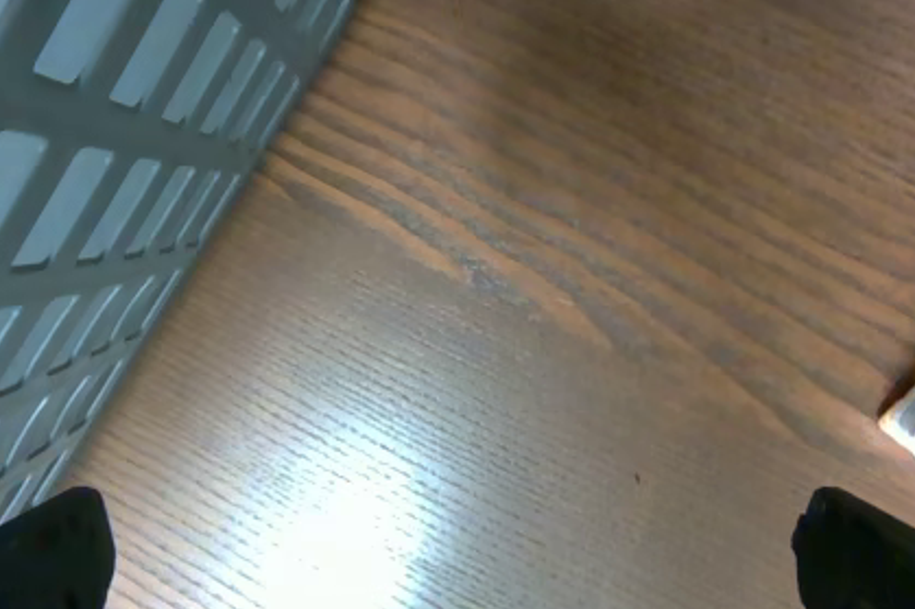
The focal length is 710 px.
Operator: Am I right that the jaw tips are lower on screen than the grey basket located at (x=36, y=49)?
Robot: Yes
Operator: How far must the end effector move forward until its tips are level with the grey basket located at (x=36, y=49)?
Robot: 4.9 centimetres
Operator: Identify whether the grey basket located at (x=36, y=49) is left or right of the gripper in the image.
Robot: Left
